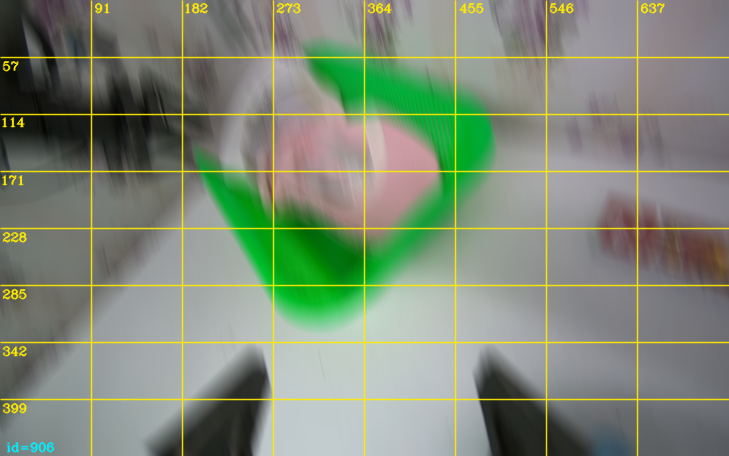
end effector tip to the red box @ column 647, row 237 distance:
29.5 centimeters
